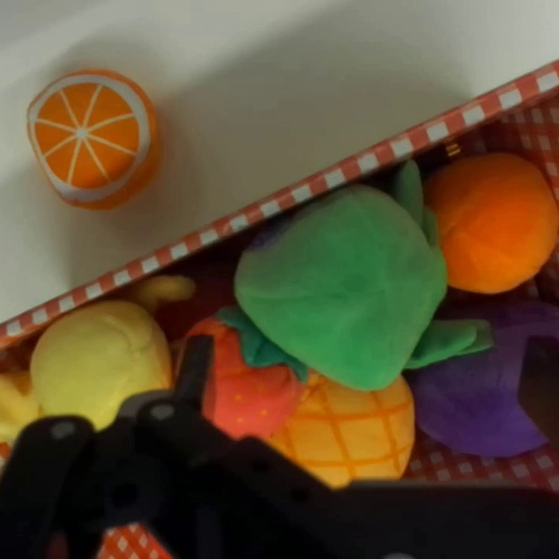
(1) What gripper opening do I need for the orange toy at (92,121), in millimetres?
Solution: approximately 51 mm
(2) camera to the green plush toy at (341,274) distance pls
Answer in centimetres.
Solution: approximately 17.1 cm
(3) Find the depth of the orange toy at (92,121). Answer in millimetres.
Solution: approximately 219 mm
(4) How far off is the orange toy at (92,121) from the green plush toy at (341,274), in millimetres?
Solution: approximately 117 mm
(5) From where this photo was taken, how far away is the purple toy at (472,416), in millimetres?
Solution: approximately 232 mm
